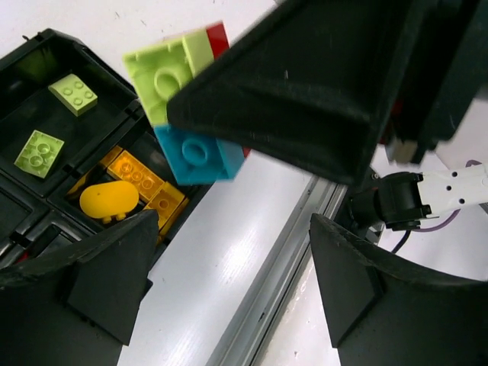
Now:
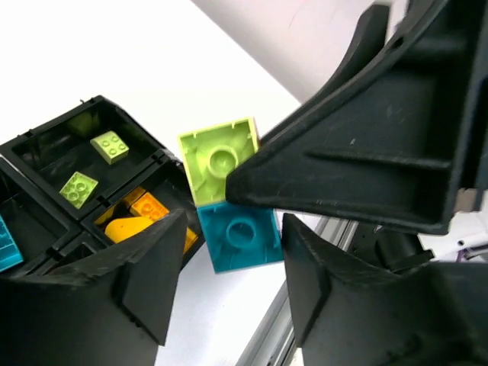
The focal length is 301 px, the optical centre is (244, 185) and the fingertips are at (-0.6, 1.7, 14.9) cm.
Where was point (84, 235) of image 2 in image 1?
[53, 214]
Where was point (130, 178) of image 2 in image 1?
[101, 139]
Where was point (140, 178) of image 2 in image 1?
[113, 139]
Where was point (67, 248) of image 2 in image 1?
[35, 231]
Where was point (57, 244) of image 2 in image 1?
[22, 227]
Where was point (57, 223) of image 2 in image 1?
[18, 202]
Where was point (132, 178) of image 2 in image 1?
[103, 139]
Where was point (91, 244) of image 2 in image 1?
[62, 223]
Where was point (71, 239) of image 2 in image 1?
[38, 220]
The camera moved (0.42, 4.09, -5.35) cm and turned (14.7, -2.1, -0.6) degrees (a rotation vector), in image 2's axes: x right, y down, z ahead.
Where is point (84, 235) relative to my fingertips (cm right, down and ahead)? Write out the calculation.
Same point in image 1: (53, 214)
Lens distortion: small
Without the rotation = (53, 214) rotated by (-14.7, 2.1, 0.6) degrees = (57, 292)
Shift in y = 292 - 235 = 57 px
Pixels from centre = 292 - 185 = 107 px
Depth = (focal length · move down - pixels from centre · move ahead) / shift = (301 · 4.09 - 107 · (-5.35)) / 57 = (1231.09 - (-572.45)) / 57 = 1803.54 / 57 = 31.6 cm
Right of the camera ≈ -17.0 cm
Down from the camera ≈ 5.3 cm
From the fingertips = (right, down, depth) - fingertips = (-17.0, 5.3, 31.6) - (-0.6, 1.7, 14.9) = (-16.4, 3.6, 16.7) cm
Between the fingers? no
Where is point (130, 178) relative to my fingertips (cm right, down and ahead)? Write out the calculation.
Same point in image 1: (101, 139)
Lens distortion: small
Without the rotation = (101, 139) rotated by (-14.7, 2.1, 0.6) degrees = (115, 215)
Shift in y = 215 - 178 = 37 px
Pixels from centre = 215 - 185 = 30 px
Depth = (focal length · move down - pixels from centre · move ahead) / shift = (301 · 4.09 - 30 · (-5.35)) / 37 = (1231.09 - (-160.5)) / 37 = 1391.59 / 37 = 37.6 cm
Right of the camera = (x - centre x) · depth / focal length = (130 - 244) · 37.6 / 301 = -14.2 cm
Down from the camera = (y - centre y) · depth / focal length = (178 - 185) · 37.6 / 301 = -0.9 cm
From the fingertips = (right, down, depth) - fingertips = (-14.2, -0.9, 37.6) - (-0.6, 1.7, 14.9) = (-13.6, -2.6, 22.7) cm
Between the fingers? no
